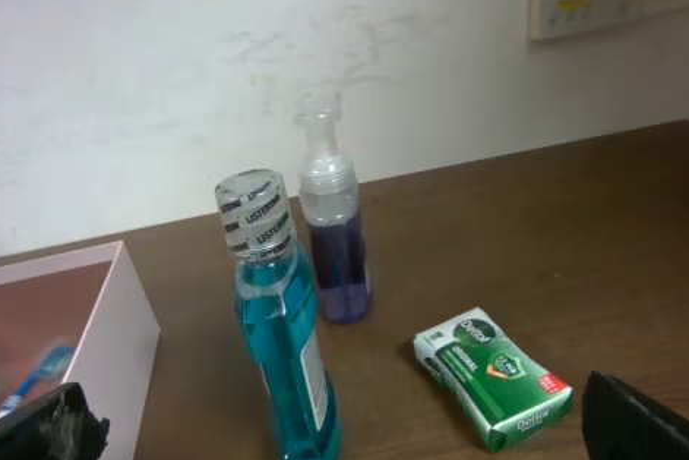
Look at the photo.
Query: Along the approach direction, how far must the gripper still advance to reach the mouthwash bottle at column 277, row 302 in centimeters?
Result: 10.8 cm
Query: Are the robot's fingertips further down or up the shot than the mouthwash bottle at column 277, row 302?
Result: Down
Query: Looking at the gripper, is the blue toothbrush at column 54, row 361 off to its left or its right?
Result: Left
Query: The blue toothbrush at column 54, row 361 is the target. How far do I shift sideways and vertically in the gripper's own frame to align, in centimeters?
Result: Left 22.1 cm, then down 19.0 cm
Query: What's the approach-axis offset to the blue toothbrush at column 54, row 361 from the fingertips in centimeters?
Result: 24.3 cm
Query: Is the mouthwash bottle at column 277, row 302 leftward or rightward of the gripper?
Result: Left
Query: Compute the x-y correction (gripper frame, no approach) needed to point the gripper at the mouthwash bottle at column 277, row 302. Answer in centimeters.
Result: Left 1.8 cm, then down 4.5 cm
